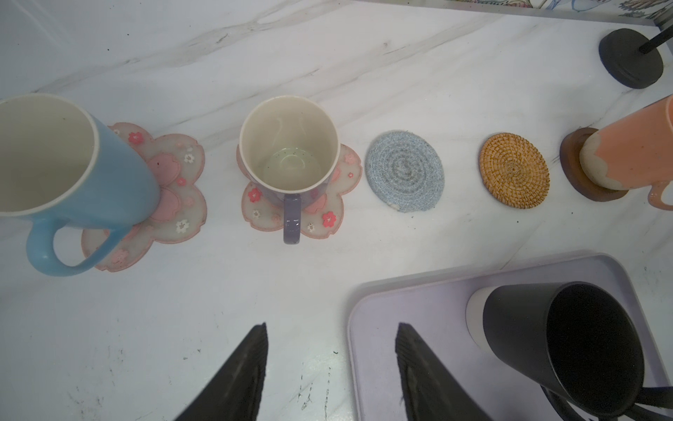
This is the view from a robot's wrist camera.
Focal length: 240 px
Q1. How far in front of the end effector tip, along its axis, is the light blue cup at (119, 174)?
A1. It's 11.3cm.

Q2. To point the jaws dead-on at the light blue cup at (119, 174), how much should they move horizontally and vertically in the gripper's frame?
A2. It's 16.7cm to the left and 2.4cm up in the gripper's frame.

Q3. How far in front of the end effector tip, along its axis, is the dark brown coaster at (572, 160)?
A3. It's 27.5cm.

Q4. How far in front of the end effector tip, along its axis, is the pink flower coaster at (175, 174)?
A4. It's 19.2cm.

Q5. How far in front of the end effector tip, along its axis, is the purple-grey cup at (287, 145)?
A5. It's 21.9cm.

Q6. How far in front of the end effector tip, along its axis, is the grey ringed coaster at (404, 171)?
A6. It's 23.0cm.

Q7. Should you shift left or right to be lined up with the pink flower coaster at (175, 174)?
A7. Left, judging by the image.

